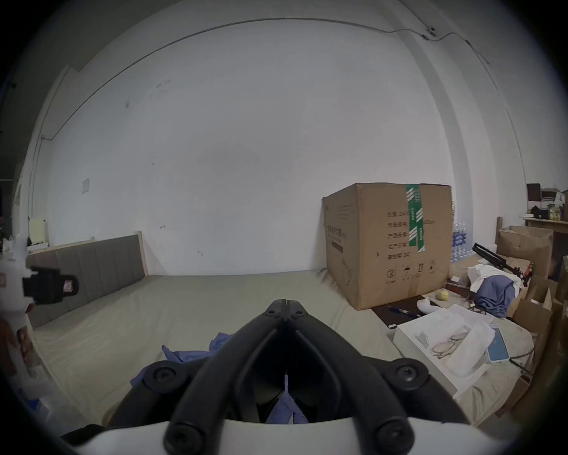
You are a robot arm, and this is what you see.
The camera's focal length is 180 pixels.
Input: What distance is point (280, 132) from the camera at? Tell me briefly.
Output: Estimated at 115.5 cm.
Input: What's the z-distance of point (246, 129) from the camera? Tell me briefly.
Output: I'd estimate 115.3 cm.
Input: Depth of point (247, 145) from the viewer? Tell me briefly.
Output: It's about 116.2 cm away.
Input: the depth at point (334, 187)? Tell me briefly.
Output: About 118.4 cm from the camera.
